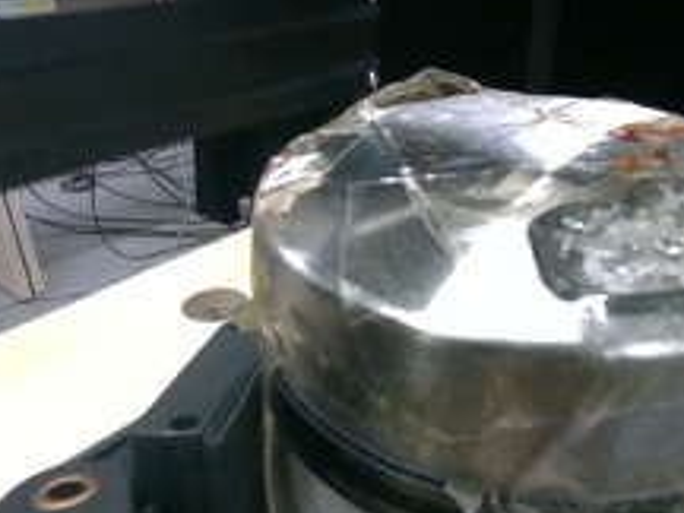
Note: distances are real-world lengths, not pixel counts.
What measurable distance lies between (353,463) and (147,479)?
0.080 feet

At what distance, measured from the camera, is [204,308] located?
552mm

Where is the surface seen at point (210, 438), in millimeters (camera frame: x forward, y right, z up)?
(74, -14, -19)

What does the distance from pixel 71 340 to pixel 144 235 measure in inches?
62.05

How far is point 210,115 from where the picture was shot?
1.149 feet

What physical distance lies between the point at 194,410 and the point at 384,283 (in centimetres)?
3.0

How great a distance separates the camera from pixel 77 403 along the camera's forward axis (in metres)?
0.46

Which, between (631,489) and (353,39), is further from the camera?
(353,39)

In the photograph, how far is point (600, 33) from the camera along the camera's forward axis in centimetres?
87.9

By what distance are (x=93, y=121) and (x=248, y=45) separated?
86mm

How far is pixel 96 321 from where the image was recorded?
53.9cm

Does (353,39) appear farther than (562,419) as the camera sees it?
Yes

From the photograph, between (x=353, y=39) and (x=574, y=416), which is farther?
(x=353, y=39)

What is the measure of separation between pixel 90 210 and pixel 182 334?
181.3 centimetres

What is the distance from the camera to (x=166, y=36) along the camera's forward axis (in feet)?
1.05

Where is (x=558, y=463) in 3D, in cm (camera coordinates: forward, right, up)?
(5.8, 1.9, -1.8)

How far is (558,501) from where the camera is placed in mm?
59

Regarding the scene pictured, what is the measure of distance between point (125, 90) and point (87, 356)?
246mm

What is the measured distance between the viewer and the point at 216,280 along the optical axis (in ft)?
1.94

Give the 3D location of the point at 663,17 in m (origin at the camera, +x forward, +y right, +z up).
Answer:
(0.817, 0.395, 0.296)

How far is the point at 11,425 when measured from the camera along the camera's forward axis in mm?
440
